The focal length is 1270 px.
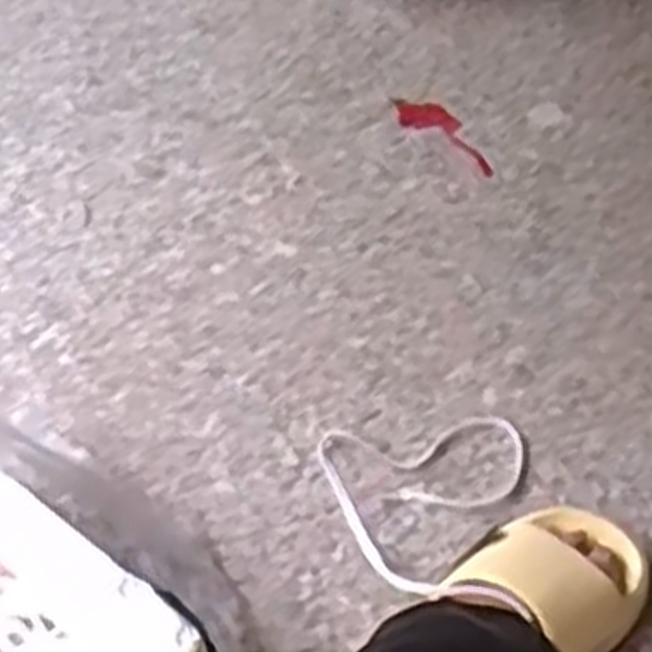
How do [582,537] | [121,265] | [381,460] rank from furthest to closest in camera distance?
[121,265]
[381,460]
[582,537]

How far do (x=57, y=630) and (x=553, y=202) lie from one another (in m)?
0.545

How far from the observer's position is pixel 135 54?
1221 mm

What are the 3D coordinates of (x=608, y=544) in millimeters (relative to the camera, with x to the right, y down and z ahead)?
(190, 146, 857)

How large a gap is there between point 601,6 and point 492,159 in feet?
0.758

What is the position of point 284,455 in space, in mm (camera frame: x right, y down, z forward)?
(-31, 96, 961)

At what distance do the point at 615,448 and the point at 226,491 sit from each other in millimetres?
291

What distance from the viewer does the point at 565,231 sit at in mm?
1073

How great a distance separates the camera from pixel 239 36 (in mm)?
1241

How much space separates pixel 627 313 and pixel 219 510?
359mm

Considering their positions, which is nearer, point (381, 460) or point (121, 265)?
point (381, 460)

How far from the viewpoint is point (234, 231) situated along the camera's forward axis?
109.0 cm

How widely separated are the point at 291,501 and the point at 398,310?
0.622 ft

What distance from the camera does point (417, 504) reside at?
0.930 m

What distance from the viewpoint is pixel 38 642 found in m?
0.829

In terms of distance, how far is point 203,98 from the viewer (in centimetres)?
118.3

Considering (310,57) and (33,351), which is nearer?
(33,351)

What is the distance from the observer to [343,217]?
1.089 m

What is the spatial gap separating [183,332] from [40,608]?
0.276 metres

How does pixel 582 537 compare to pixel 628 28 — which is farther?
pixel 628 28

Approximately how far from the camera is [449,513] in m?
0.927

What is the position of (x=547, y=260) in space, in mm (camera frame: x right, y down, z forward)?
(186, -55, 1054)

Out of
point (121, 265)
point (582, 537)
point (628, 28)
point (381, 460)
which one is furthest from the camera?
point (628, 28)
